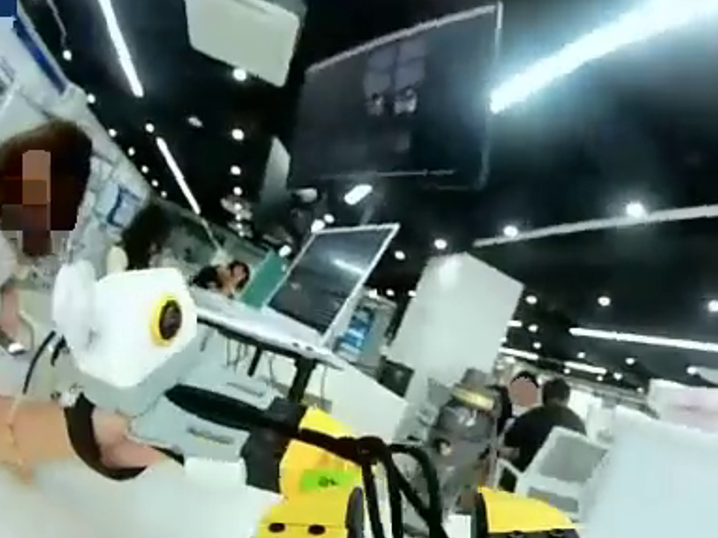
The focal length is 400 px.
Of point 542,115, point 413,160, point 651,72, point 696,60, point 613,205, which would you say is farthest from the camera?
point 613,205

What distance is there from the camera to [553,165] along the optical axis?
3.065m

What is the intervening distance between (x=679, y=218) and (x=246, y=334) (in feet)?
10.702

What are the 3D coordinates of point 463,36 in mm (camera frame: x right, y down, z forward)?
(172, -432, 621)

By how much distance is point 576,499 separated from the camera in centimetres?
181.0

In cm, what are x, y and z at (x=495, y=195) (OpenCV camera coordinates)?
(141.8, -79.0, 395.1)

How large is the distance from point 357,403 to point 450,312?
3084 millimetres

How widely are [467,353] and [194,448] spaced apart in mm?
5064

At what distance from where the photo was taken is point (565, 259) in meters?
4.311

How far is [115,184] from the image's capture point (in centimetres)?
570.1

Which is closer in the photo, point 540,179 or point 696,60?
point 696,60

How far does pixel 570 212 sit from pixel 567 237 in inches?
20.01

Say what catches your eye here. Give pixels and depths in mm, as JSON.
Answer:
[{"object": "open laptop", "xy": [332, 276], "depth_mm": 749}]

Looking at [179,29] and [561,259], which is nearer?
[179,29]

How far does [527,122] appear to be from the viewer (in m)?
2.785

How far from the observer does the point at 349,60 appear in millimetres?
877

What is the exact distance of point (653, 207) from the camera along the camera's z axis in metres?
2.702

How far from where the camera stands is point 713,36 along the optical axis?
1.191 m
